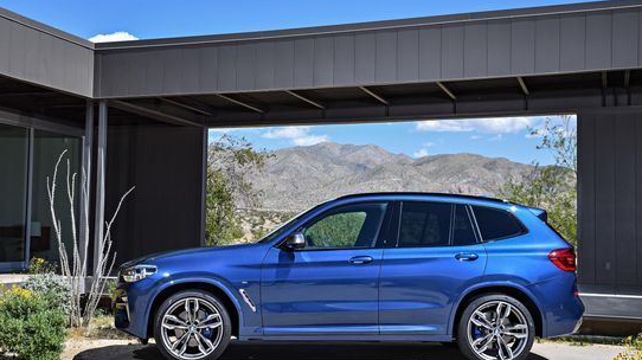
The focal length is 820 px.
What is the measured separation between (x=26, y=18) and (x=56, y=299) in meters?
3.62

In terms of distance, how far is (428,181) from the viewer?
5176cm

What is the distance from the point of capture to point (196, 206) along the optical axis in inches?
609

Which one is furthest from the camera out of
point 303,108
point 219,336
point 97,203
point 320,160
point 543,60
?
point 320,160

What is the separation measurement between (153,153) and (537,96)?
739cm

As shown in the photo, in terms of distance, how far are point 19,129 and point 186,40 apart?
4356 millimetres

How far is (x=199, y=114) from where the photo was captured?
591 inches

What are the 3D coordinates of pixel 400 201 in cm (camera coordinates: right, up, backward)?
(77, -21, -787)

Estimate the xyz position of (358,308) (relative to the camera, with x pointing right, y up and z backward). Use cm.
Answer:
(34, -118, -748)

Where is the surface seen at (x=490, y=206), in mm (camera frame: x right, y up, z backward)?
(1624, -255, -7836)

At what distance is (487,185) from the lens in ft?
164

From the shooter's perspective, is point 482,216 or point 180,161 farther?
point 180,161

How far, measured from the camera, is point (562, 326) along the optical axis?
7500 mm

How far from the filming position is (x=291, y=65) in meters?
10.7

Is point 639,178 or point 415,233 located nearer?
point 415,233

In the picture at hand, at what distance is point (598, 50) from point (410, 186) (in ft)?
139

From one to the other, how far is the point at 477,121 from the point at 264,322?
5481cm

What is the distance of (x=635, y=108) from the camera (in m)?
12.3

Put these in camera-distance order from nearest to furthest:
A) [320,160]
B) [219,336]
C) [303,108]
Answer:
1. [219,336]
2. [303,108]
3. [320,160]

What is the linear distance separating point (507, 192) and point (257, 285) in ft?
61.9

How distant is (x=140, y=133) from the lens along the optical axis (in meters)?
16.0

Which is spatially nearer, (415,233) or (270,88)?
(415,233)

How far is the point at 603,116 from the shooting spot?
12539 mm
